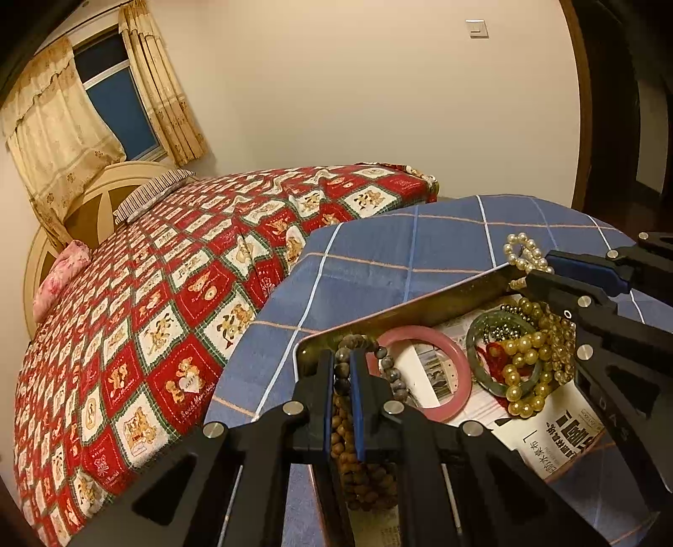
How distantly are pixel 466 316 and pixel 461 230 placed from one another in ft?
0.419

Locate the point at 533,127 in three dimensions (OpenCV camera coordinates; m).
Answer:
(0.858, -0.719, 0.722)

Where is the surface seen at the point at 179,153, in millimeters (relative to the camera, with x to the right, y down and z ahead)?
(-1228, -1052, 1514)

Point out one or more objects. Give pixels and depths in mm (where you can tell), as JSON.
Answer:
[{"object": "metal tin", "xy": [421, 301], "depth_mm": 178}, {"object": "green bangle", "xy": [483, 362]}, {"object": "wooden bead string", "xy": [357, 467]}, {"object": "pink bangle", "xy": [425, 374]}, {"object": "blue checked cloth", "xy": [378, 253], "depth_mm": 277}]

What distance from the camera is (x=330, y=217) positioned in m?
0.387

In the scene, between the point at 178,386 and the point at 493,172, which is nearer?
the point at 178,386

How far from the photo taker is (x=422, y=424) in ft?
0.222

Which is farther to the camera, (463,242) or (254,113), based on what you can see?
(254,113)

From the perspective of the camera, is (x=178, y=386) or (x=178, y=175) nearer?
(x=178, y=386)

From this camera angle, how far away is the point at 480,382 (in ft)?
0.506

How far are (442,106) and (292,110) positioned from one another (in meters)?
1.046

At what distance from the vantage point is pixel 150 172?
4.589ft

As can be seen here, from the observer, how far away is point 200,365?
249mm

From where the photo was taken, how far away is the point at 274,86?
137.8 centimetres

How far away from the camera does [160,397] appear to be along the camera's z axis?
226mm

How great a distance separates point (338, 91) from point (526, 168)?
1114 mm

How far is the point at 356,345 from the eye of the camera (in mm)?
140

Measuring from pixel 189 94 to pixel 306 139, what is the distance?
114.5cm
